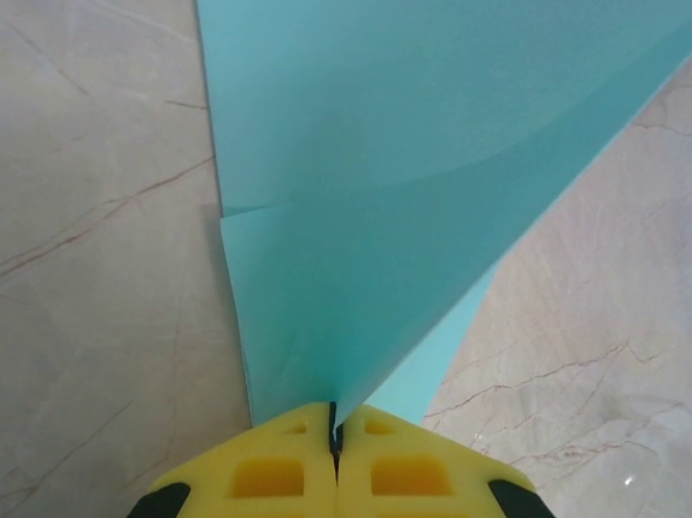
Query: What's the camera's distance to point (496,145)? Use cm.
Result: 12.5 cm
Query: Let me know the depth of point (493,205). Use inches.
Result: 4.9 in
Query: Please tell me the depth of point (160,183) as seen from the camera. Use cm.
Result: 7.6 cm
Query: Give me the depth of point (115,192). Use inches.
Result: 2.8 in
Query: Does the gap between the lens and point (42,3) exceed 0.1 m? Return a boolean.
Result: false
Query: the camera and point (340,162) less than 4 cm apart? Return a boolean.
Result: false
